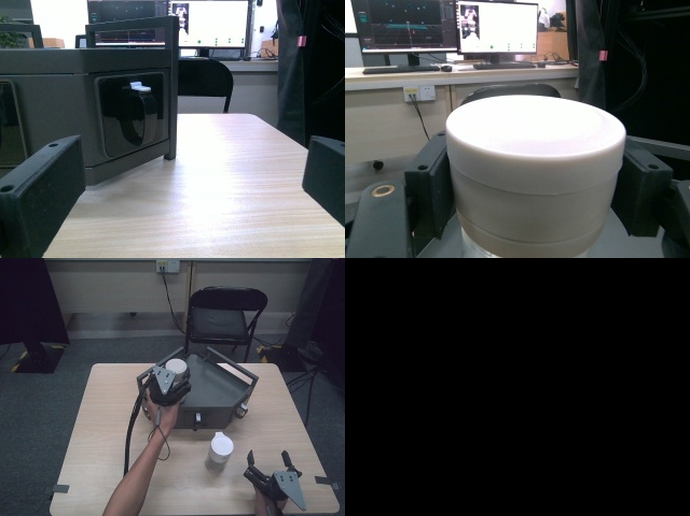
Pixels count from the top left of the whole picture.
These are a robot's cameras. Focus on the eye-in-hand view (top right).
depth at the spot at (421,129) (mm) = 1426
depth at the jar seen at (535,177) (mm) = 62
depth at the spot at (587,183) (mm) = 66
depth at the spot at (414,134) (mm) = 1425
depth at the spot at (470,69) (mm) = 1544
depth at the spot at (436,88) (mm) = 1372
